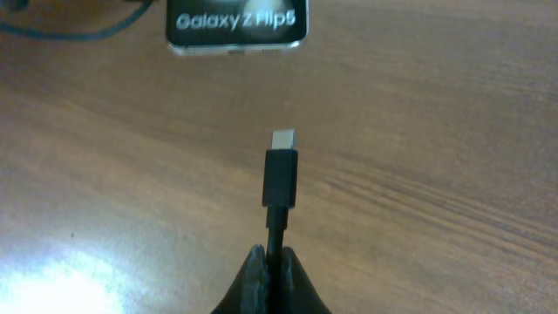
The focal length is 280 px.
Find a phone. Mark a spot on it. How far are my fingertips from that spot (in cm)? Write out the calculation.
Where the fingertips would meet: at (275, 260), depth ≈ 9.5 cm
Phone: at (214, 26), depth ≈ 14.1 cm
Forward = object depth - fingertip depth = 14.1 - 9.5 = 4.6 cm
Right of the fingertips ≈ -3.1 cm
Down from the fingertips ≈ -10.0 cm
Straight-line distance = √(forward² + right² + down²) = √(4.6² + (-3.1)² + (-10.0)²) = 11.4 cm
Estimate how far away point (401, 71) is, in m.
0.350
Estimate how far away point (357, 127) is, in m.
0.333
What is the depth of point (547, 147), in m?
0.285
